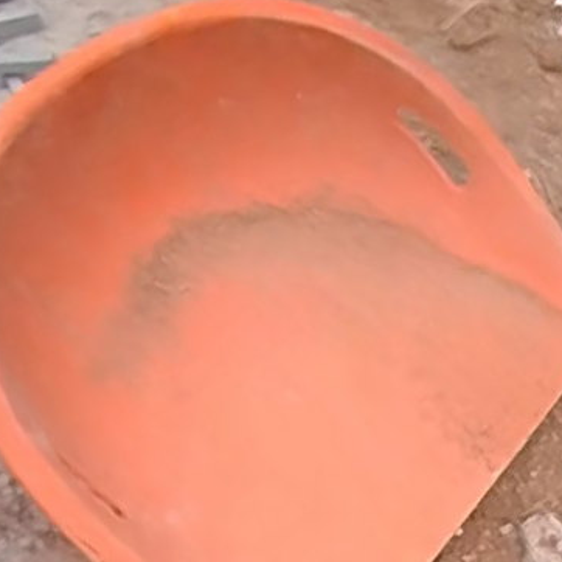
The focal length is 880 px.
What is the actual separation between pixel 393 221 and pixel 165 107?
0.712 ft

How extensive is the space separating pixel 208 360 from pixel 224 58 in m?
0.238

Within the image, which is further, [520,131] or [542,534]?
[520,131]

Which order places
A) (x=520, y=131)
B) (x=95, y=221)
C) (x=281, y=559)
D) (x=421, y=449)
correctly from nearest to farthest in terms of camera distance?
(x=281, y=559) → (x=421, y=449) → (x=95, y=221) → (x=520, y=131)

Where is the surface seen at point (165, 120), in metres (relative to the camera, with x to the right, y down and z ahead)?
(-0.091, -0.128, 0.709)

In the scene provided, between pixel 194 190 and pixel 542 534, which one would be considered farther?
pixel 194 190

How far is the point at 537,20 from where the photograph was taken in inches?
38.60

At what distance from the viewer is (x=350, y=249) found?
759mm

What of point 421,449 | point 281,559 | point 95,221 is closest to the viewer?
point 281,559

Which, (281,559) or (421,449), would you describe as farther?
(421,449)

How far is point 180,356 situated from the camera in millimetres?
701

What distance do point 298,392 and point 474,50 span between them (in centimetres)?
44.3

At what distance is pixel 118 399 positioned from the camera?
0.651 m

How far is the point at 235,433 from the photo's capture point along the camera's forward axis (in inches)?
26.10

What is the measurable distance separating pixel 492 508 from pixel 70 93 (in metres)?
0.433

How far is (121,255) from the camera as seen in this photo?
0.744 m

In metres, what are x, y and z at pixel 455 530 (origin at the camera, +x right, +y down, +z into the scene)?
(0.126, 0.180, 0.622)

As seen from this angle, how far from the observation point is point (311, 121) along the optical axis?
2.435ft

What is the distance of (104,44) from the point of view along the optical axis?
64.5 cm

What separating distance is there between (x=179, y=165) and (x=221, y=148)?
38 millimetres

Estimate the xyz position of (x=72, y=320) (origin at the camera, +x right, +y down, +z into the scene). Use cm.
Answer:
(-15.6, 3.0, 67.1)

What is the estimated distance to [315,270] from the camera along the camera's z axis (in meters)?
0.751

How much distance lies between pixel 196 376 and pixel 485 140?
0.309m
